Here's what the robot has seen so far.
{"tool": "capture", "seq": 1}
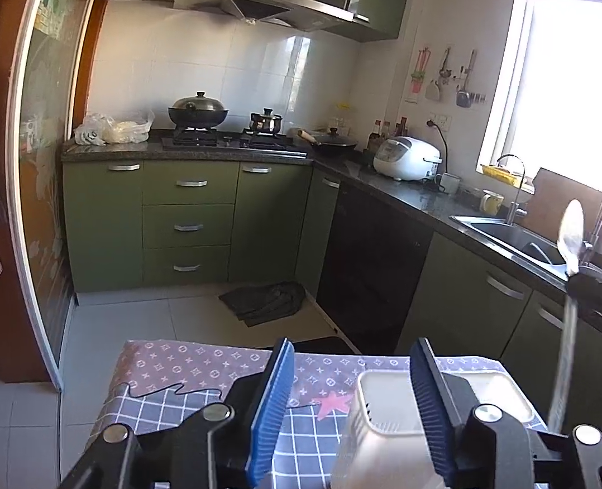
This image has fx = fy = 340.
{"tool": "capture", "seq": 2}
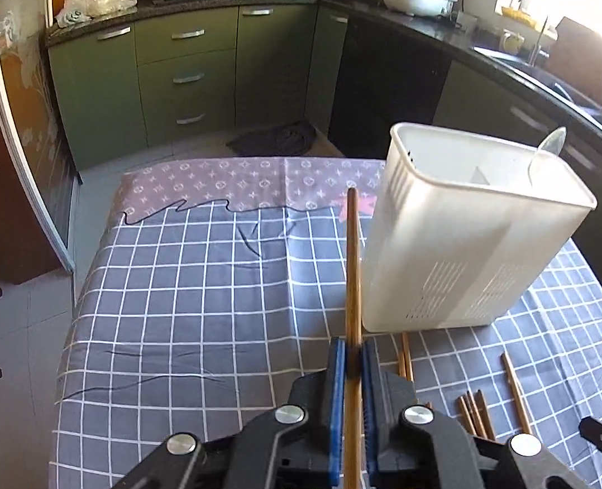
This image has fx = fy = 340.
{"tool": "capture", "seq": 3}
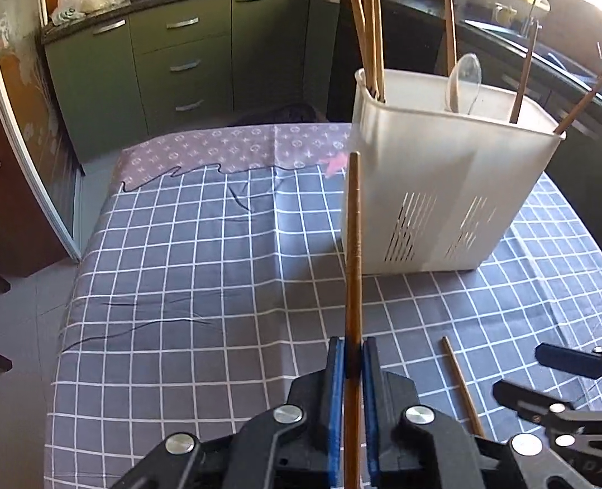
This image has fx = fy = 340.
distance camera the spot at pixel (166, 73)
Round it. Approximately 1.4 meters.
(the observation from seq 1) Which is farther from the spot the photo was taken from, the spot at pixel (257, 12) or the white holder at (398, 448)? The spot at pixel (257, 12).
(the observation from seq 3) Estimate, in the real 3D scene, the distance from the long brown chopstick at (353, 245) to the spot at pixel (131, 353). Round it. Approximately 0.2 meters.
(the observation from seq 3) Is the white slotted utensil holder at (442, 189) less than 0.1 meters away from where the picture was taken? Nope.
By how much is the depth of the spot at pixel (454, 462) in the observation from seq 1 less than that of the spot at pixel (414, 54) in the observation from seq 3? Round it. 0.9 meters.
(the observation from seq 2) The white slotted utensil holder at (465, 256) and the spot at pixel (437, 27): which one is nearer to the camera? The white slotted utensil holder at (465, 256).
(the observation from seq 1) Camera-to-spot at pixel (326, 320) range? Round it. Approximately 1.8 meters.
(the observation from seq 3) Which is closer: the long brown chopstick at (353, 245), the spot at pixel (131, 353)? The long brown chopstick at (353, 245).
